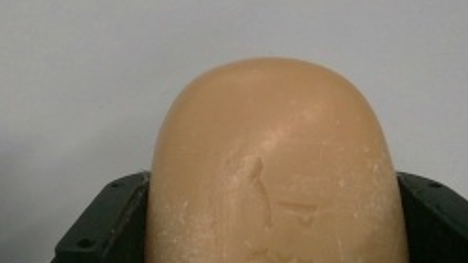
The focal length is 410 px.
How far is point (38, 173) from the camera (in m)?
0.185
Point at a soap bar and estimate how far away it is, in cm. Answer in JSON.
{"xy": [279, 258], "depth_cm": 7.4}
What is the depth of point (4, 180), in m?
0.183
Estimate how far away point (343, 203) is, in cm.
7.9
